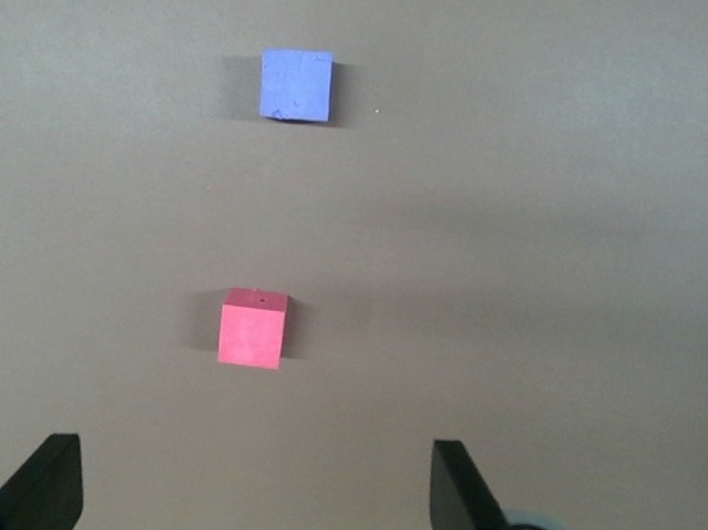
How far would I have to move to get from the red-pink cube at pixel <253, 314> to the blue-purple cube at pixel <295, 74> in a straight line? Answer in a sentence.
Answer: The segment joining the red-pink cube at pixel <253, 314> and the blue-purple cube at pixel <295, 74> has a length of 225 mm.
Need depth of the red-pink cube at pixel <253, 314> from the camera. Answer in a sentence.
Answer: The red-pink cube at pixel <253, 314> sits 568 mm from the camera.
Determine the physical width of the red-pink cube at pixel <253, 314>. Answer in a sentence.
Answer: From the image, the width of the red-pink cube at pixel <253, 314> is estimated at 59 mm.
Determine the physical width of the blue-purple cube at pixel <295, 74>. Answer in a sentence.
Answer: The breadth of the blue-purple cube at pixel <295, 74> is about 59 mm.
